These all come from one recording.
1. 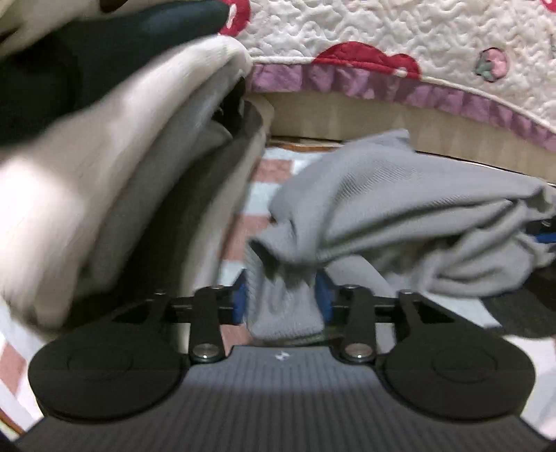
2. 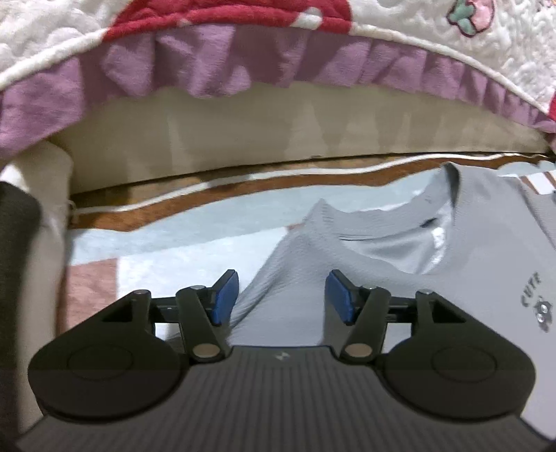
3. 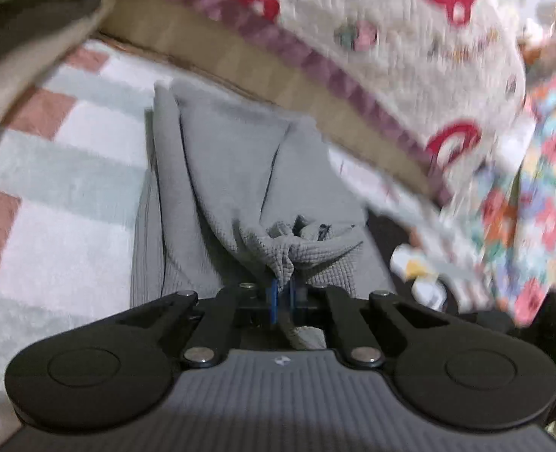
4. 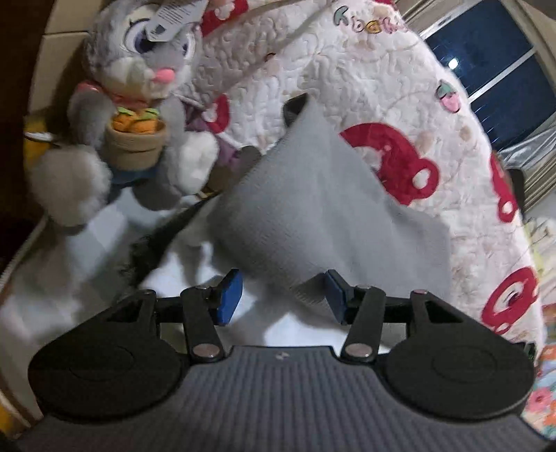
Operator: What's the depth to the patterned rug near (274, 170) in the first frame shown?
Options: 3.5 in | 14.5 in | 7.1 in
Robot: 14.5 in
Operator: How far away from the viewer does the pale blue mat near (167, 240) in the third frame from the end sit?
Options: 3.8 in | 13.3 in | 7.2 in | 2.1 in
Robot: 7.2 in
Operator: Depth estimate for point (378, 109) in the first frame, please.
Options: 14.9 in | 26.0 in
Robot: 14.9 in
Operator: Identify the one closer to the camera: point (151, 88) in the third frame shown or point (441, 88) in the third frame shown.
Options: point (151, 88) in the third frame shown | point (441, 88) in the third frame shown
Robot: point (151, 88) in the third frame shown
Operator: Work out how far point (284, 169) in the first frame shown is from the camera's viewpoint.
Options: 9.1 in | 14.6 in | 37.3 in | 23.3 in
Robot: 14.6 in
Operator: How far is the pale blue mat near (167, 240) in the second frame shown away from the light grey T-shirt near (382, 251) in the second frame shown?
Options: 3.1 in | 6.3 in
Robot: 6.3 in
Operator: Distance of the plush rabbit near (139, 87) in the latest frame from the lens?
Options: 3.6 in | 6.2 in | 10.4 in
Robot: 10.4 in
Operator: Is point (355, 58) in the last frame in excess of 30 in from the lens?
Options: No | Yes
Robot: No
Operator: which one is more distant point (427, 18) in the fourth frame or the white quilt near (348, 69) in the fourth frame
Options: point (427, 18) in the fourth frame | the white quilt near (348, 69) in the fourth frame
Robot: point (427, 18) in the fourth frame
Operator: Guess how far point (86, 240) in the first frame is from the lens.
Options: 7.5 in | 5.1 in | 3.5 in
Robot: 3.5 in
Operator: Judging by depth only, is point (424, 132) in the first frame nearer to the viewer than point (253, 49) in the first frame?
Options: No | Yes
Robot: No
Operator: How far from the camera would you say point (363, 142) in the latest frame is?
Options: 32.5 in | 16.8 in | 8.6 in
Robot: 16.8 in
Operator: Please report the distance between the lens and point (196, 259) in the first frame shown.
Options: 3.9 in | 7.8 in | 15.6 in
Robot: 7.8 in
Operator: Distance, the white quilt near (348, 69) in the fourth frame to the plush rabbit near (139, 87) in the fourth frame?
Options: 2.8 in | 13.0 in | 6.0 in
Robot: 13.0 in
